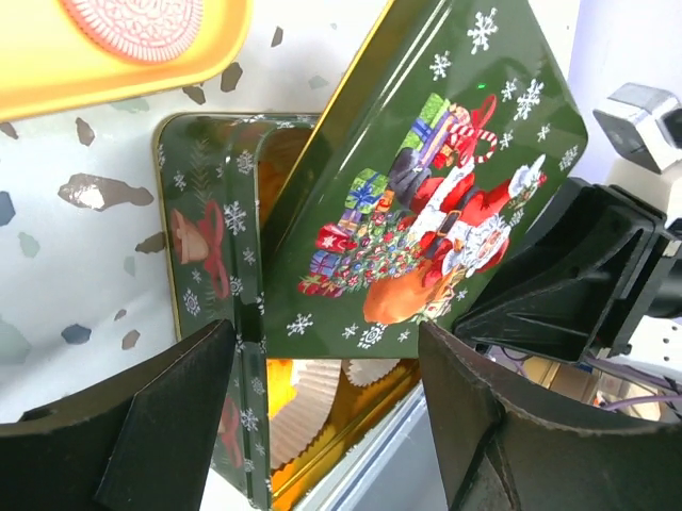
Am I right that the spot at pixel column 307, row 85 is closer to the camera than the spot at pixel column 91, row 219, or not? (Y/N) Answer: N.
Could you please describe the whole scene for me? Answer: A green tin with snowflake decorations sits on a white speckled surface, and its lid, decorated with Santa Claus and wrapped gifts, is tilted up next to a black gripper. Pale fluted paper cups can be seen inside the golden interior of the tin. A yellow tray holding a round pink item with a raised pattern is at the upper left, and more black gripper parts appear along the bottom edge.
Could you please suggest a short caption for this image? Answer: A festive Santa tin being opened near robot grippers.
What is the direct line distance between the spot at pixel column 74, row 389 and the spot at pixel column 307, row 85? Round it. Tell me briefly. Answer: About 17 cm, straight-line.
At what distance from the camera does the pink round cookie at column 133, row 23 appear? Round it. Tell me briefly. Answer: It's 13 cm away.
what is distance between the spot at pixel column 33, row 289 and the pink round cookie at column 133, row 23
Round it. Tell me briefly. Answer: The distance is about 9 cm.
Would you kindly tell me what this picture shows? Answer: The picture shows a green Christmas tin with its Santa-decorated lid lifted at an angle among black robot grippers, beside a yellow tray on a speckled surface.
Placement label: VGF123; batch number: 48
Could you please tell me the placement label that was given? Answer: The placement label is VGF123.
